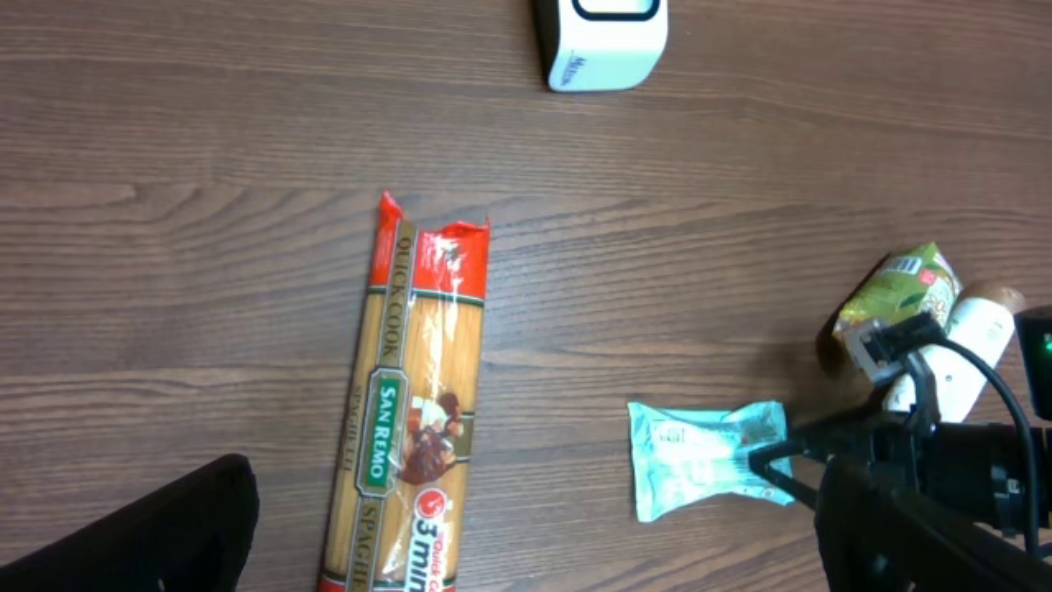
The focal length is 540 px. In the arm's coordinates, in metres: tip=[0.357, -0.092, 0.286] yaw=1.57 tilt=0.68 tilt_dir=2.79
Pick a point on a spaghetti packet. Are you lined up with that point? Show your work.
Spaghetti packet: pixel (396, 515)
Where the gripper would land, going straight down: (416, 419)
Gap right in the picture ≈ -0.010 m
Gap up in the picture ≈ -0.058 m
Picture right, in the arm's axes = (cos(yaw), sin(yaw)) = (cos(1.57), sin(1.57)) = (0.001, 1.000)
Picture up, in the arm's axes = (-sin(yaw), cos(yaw)) = (-1.000, 0.001)
Move = gap right * picture right + gap up * picture up = -0.010 * (0.001, 1.000) + (-0.058) * (-1.000, 0.001) = (0.058, -0.010) m
New position = tip + move = (0.357, -0.092) + (0.058, -0.010) = (0.415, -0.102) m
Length of the move = sqrt(0.058^2 + (-0.010)^2) = 0.059 m
Lined up (within 0.02 m)? 0.059 >= 0.02, so no
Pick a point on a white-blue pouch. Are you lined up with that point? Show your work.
White-blue pouch: pixel (692, 444)
Where the gripper would land, going straight down: (416, 419)
Gap right in the picture ≈ 0.219 m
Gap up in the picture ≈ -0.022 m
Picture right, in the arm's axes = (cos(yaw), sin(yaw)) = (cos(1.57), sin(1.57)) = (0.001, 1.000)
Picture up, in the arm's axes = (-sin(yaw), cos(yaw)) = (-1.000, 0.001)
Move = gap right * picture right + gap up * picture up = 0.219 * (0.001, 1.000) + (-0.022) * (-1.000, 0.001) = (0.022, 0.219) m
New position = tip + move = (0.357, -0.092) + (0.022, 0.219) = (0.379, 0.127) m
Length of the move = sqrt(0.022^2 + 0.219^2) = 0.220 m
Lined up (within 0.02 m)? 0.220 >= 0.02, so no
